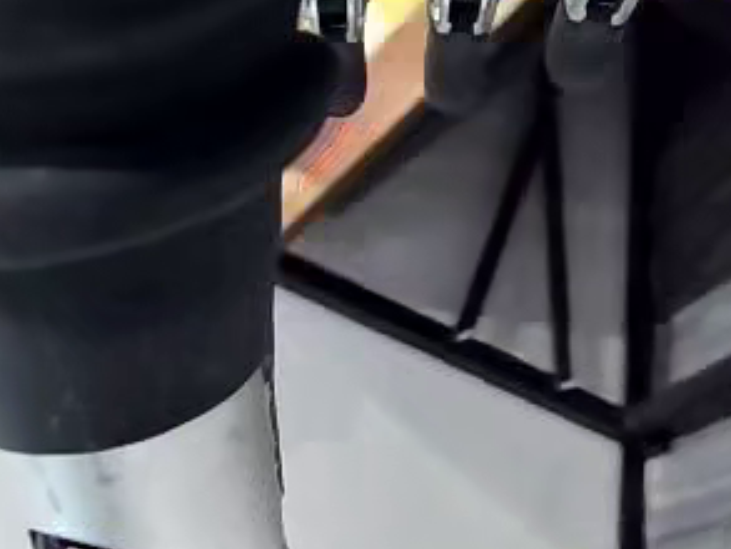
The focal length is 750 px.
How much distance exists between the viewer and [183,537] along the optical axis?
0.084m

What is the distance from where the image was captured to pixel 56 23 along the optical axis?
5.0 centimetres

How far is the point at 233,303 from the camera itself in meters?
0.075

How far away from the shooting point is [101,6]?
5.1 centimetres

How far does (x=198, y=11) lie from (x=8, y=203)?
0.067 feet

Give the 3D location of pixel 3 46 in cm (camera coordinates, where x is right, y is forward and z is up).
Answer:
(-2.4, 5.0, 1.5)

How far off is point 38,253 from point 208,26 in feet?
0.073

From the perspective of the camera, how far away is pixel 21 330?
6.5 cm

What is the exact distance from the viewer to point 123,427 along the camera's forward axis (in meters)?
0.075

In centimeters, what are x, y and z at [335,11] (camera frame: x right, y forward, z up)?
(-0.6, 15.1, 5.3)

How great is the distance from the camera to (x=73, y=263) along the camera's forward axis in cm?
6.2

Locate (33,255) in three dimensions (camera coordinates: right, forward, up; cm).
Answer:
(-2.6, 5.9, 0.2)

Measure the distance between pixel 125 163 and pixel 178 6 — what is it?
0.041 ft

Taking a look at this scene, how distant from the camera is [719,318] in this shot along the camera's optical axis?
1.185 metres

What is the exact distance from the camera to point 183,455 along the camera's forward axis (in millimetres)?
80

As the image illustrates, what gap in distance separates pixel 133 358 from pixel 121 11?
33mm
